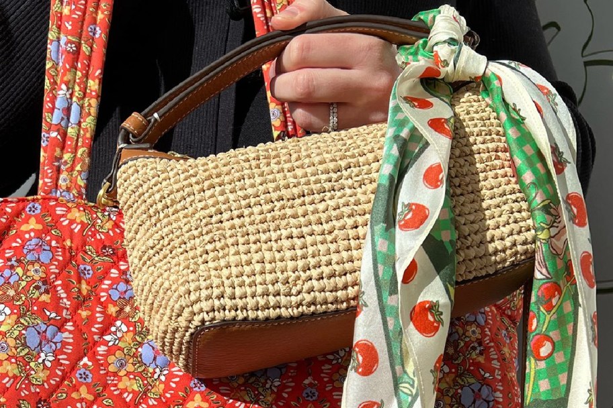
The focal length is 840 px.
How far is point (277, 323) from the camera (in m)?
0.448
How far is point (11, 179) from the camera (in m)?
0.643
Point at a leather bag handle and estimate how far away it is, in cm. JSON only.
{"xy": [237, 68], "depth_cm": 52.5}
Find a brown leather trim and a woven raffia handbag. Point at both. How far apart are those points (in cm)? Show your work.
Brown leather trim: pixel (316, 329), depth: about 46.8 cm
Woven raffia handbag: pixel (294, 220), depth: about 45.7 cm
Offset in the image plane: about 6.2 cm
Depth offset = 46.8 - 45.7 = 1.1 cm
Straight-line distance = sqrt(offset in the image plane^2 + depth offset^2) = sqrt(6.2^2 + 1.1^2) = 6.3 cm
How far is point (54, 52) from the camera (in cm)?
57.7
